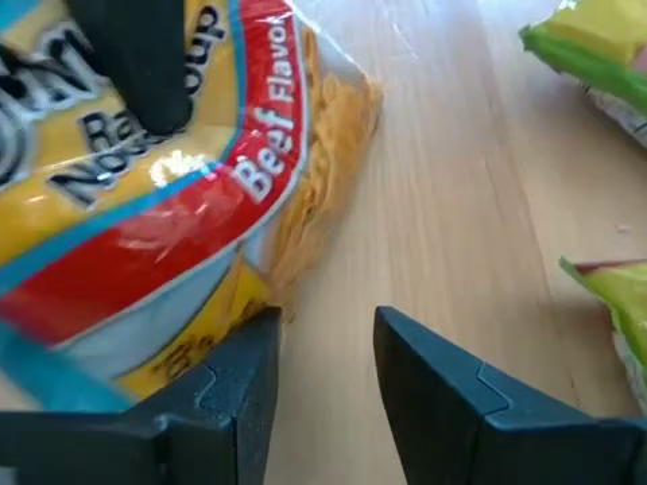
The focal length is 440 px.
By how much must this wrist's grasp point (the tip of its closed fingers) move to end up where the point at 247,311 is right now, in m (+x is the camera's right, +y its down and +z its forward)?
(-0.018, -0.004, -0.011)

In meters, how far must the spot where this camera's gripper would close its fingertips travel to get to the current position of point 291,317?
0.02

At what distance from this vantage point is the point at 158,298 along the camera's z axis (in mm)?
83

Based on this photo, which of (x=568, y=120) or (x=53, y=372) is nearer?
(x=53, y=372)

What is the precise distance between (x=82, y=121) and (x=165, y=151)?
0.64 inches

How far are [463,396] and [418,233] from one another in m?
0.09

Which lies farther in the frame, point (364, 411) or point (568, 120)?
point (568, 120)

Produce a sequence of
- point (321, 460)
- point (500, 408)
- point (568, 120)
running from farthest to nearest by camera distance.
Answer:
point (568, 120) → point (321, 460) → point (500, 408)

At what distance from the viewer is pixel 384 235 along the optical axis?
145 mm

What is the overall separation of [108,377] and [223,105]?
0.208 ft

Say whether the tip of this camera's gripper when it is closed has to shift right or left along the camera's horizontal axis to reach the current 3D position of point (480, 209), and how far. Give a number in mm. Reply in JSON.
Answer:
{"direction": "right", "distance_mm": 52}

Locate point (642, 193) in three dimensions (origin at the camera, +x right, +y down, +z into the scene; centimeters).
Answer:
(10.5, -1.6, 15.4)

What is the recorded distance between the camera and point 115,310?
7.8 centimetres

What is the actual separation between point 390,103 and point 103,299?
0.435 feet

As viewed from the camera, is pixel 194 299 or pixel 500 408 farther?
pixel 194 299

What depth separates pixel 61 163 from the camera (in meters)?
0.08

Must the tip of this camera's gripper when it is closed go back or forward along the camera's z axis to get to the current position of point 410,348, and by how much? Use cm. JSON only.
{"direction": "back", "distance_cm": 2.7}

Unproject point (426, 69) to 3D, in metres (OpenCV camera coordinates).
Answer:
(0.041, -0.070, 0.181)

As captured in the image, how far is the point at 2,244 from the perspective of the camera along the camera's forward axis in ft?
0.23

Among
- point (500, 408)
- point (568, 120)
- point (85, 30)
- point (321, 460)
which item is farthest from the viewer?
point (568, 120)

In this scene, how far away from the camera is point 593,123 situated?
0.17 metres

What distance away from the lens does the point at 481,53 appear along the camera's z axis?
0.19 m

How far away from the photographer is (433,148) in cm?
16.2

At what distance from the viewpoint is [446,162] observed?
159 millimetres

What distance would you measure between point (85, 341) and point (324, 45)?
9.7 centimetres

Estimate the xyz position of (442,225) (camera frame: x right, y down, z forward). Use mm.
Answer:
(39, -5, 147)
